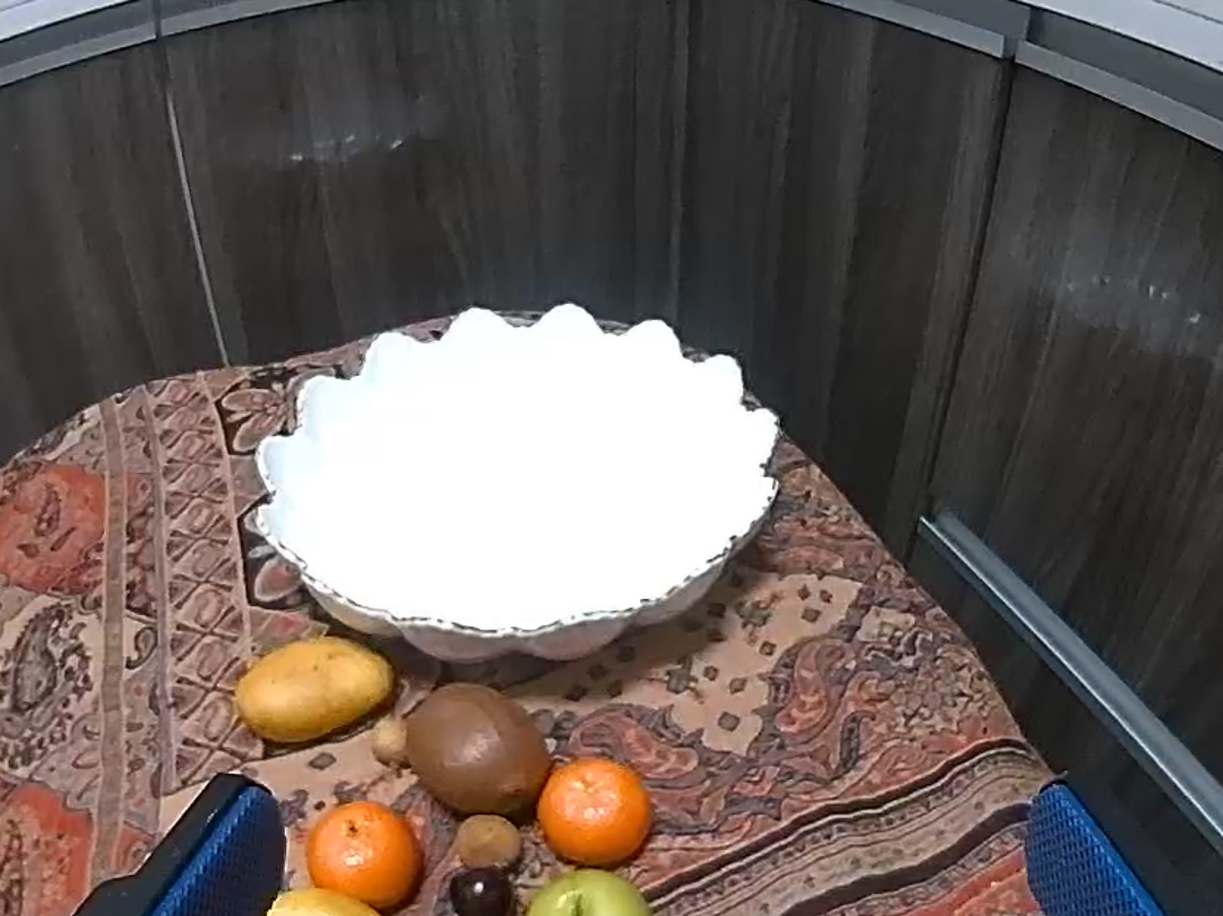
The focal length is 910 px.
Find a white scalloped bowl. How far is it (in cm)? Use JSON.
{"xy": [546, 488], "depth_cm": 54.5}
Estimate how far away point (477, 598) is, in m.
0.476
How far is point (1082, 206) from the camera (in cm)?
42.3
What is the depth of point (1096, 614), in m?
0.503
